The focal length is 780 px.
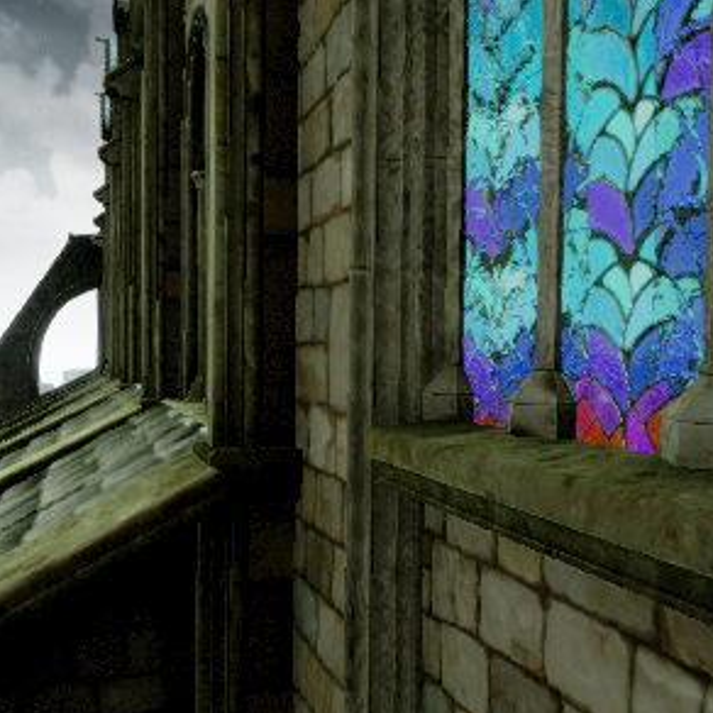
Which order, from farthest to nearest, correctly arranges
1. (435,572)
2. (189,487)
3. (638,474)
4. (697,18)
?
(697,18)
(189,487)
(435,572)
(638,474)

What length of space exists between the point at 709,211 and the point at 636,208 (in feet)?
84.6

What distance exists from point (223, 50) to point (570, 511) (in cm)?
395

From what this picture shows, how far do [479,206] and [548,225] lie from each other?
1035mm

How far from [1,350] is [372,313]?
122 ft

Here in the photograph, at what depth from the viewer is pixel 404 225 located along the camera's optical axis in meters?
3.94

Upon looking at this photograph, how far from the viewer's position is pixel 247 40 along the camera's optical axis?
4.95 m

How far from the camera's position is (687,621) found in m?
2.13

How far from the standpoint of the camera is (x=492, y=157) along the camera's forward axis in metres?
4.10

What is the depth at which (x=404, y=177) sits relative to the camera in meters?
3.94

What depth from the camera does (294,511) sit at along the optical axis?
506cm

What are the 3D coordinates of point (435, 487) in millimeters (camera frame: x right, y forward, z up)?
(346, 3224, -551)

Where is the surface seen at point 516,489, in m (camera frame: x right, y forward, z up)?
(0.53, 2.47, -0.43)

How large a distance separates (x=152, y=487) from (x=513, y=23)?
11.3 feet

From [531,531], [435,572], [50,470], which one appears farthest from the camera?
[50,470]

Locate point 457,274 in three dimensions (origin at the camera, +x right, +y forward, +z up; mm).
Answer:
(511, 3778, 389)

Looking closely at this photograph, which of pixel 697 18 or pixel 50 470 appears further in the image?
pixel 697 18

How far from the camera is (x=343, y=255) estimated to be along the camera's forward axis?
4167mm

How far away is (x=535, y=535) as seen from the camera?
2.49 m

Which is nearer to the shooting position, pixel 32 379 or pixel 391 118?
pixel 391 118

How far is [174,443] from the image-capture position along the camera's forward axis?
6.66m

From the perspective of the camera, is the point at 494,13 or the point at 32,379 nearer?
the point at 494,13

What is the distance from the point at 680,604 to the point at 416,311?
2285mm
